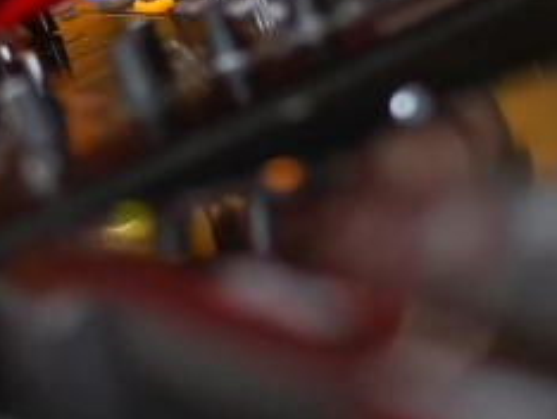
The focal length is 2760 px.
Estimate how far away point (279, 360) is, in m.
0.431
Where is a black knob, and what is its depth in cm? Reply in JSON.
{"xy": [34, 129], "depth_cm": 55.0}
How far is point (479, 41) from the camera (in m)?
0.543
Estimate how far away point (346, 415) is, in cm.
41.8
